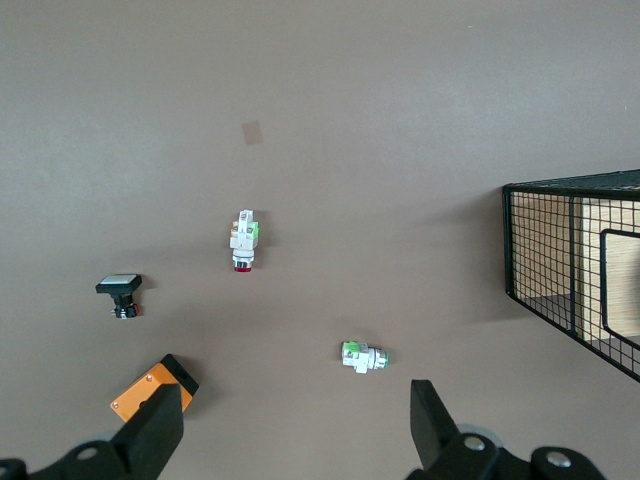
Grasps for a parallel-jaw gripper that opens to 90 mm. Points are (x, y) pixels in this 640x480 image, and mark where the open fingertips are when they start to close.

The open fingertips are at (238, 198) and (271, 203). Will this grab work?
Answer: No

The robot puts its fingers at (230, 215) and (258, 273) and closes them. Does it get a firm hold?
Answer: Yes

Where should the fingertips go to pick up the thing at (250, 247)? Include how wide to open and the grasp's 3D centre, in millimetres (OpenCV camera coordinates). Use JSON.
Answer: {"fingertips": [[228, 239], [266, 241]], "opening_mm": 53, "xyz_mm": [-104, -6, 535]}

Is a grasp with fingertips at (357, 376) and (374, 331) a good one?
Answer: Yes

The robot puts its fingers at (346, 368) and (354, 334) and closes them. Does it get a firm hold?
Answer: Yes

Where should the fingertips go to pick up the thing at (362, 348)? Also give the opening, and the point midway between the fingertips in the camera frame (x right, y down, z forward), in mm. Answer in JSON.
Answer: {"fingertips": [[351, 369], [374, 335]], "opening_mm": 63, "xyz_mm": [58, 157, 562]}

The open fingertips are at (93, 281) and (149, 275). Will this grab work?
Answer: Yes

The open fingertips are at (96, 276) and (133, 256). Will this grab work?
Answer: No

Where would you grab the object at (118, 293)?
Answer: [[94, 274], [147, 303]]

